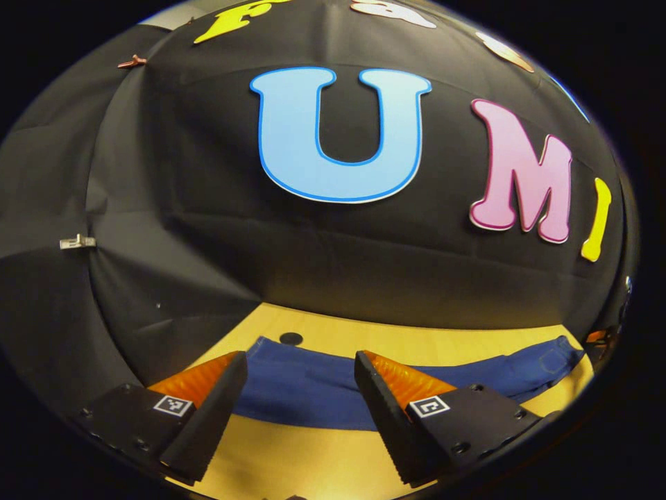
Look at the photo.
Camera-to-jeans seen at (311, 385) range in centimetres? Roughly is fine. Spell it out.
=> Thirty-three centimetres.
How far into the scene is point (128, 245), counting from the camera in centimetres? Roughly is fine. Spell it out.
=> Thirty-nine centimetres.
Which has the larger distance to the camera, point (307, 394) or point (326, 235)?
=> Point (326, 235).
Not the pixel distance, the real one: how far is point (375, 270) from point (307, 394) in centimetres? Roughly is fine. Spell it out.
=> Thirty-one centimetres.
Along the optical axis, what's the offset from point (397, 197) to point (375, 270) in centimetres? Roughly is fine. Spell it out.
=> Nine centimetres.
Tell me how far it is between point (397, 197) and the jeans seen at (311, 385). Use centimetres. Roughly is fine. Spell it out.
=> Forty-one centimetres.
